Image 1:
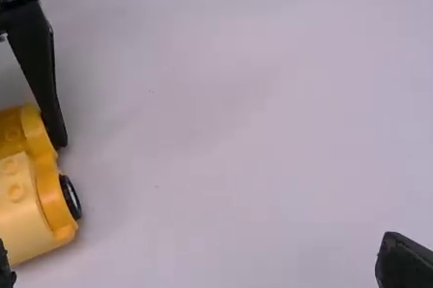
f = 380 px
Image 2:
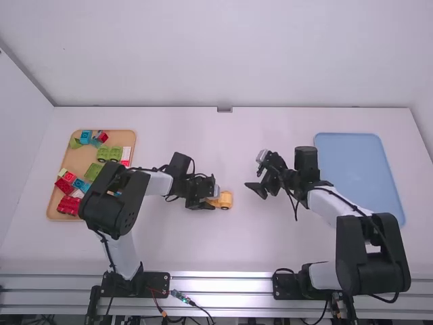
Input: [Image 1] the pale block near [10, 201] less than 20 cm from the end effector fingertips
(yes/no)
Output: yes
